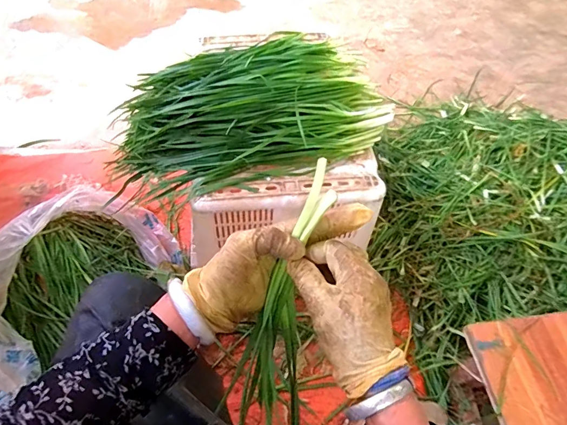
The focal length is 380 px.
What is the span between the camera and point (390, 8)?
167.2 cm

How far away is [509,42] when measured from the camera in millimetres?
1557

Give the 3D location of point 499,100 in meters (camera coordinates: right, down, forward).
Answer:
(0.760, -0.396, 1.382)

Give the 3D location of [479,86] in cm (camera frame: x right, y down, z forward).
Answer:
(71.4, -46.1, 142.3)

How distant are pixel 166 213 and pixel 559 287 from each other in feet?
3.23

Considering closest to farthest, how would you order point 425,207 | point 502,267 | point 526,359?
1. point 526,359
2. point 502,267
3. point 425,207

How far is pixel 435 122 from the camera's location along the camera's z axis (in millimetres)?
1285

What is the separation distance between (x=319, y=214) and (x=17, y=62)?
1481 millimetres

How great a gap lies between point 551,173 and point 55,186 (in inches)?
51.15

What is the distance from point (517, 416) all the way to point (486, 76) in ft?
4.10

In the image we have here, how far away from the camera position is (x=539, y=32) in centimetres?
158.8

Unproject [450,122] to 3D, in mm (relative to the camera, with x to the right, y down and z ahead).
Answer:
(541, -294, 1264)

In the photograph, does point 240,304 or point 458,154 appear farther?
point 458,154

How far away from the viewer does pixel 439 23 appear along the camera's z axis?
1.64 metres

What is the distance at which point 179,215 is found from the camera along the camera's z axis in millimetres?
1042

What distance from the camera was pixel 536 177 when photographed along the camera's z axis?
3.152 feet

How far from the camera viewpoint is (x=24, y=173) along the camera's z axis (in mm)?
1032

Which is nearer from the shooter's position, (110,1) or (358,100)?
(358,100)

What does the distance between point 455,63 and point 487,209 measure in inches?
30.57

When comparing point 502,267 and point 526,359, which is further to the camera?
point 502,267

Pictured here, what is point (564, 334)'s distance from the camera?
67.6cm

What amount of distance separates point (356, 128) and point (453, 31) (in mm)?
1164

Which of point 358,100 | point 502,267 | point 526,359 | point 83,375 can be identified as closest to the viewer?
point 83,375
